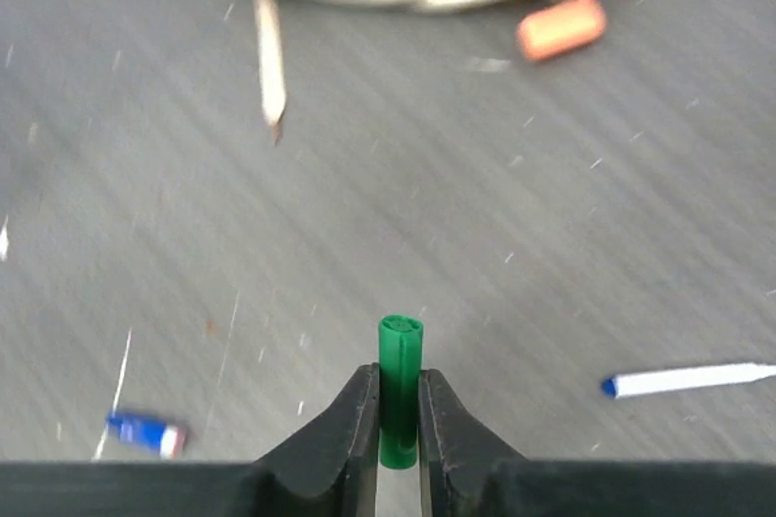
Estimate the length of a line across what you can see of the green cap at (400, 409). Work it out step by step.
Actual span ≈ 4.2 cm
Edge pixels: (400, 315), (400, 468)
Span in the image = 468 − 315 = 153 px
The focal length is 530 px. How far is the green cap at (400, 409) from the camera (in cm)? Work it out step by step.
Depth = focal length × actual span / span in the image = 530 × 4.2 / 153 = 14.5 cm
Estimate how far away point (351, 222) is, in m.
0.283
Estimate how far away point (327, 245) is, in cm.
28.1
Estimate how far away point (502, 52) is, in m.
0.298
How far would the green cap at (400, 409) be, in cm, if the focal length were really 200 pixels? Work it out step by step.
Depth = focal length × actual span / span in the image = 200 × 4.2 / 153 = 5.5 cm
